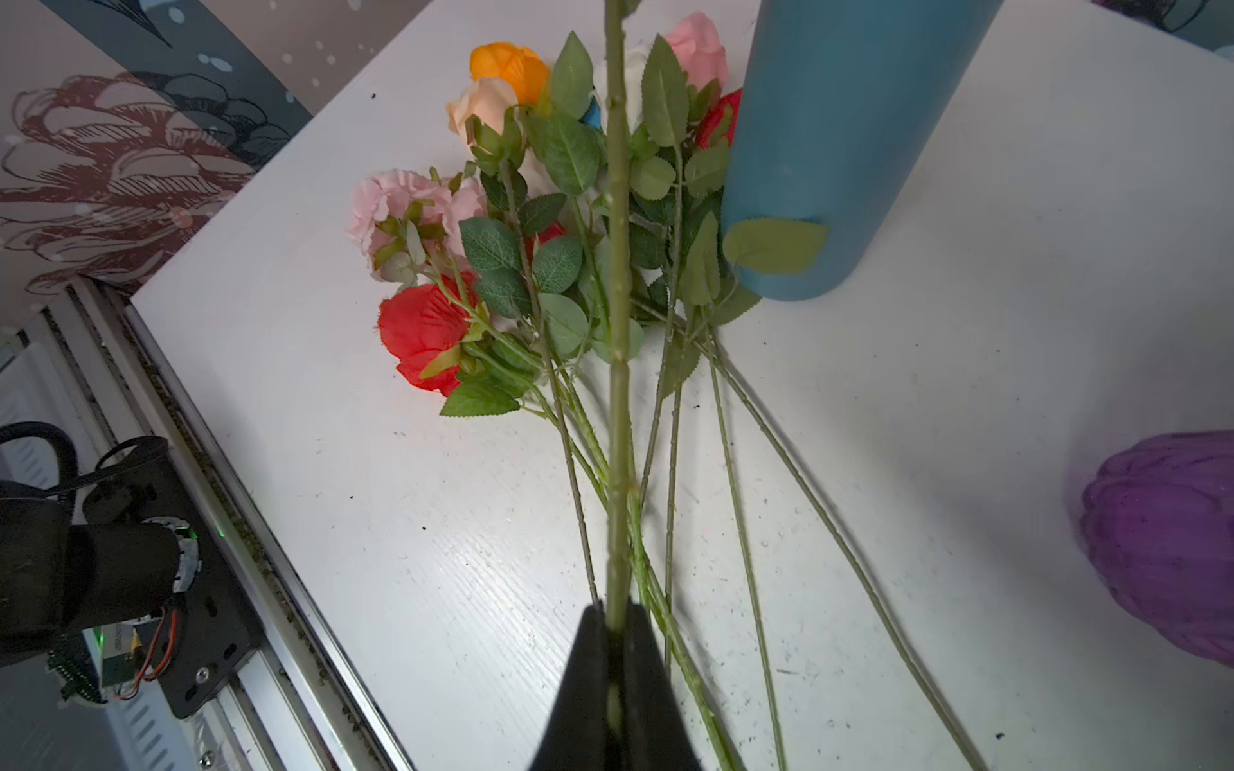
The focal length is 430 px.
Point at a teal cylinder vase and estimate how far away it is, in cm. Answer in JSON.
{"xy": [855, 73], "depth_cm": 15.2}
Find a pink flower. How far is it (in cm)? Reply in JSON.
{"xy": [696, 38], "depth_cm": 28.5}
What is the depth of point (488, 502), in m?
0.311
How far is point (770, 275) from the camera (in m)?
0.279
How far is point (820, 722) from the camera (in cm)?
24.8
